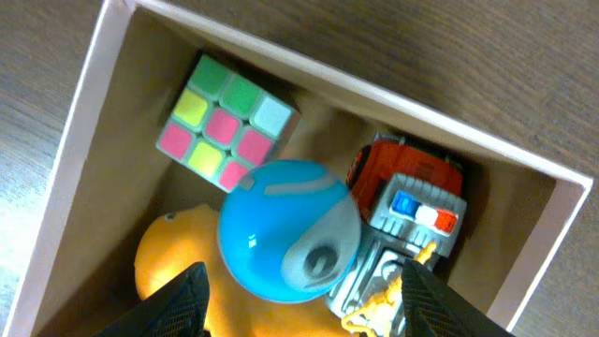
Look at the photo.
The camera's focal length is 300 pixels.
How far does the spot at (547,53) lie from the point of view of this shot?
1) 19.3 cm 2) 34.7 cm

1

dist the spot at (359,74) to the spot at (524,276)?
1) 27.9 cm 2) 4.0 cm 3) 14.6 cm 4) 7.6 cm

3

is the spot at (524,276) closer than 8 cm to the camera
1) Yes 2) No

2

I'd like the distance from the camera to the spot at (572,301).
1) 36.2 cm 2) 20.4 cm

2

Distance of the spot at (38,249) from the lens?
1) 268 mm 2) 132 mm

2

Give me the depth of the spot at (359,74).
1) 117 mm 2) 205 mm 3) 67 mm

2

